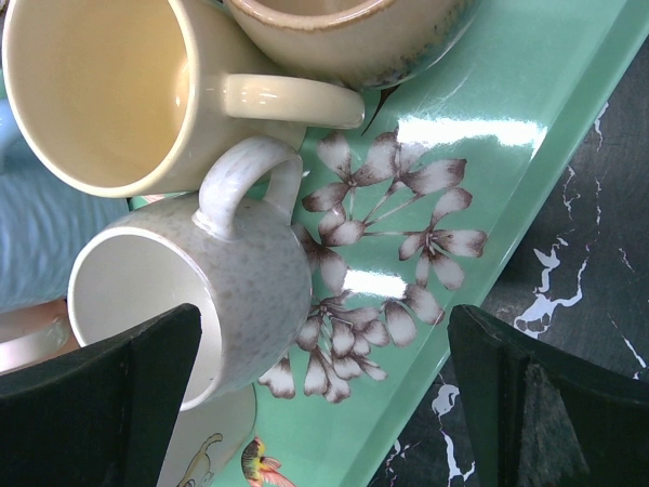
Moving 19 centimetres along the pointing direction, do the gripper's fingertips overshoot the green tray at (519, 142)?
Yes.
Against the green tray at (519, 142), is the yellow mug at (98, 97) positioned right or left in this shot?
left
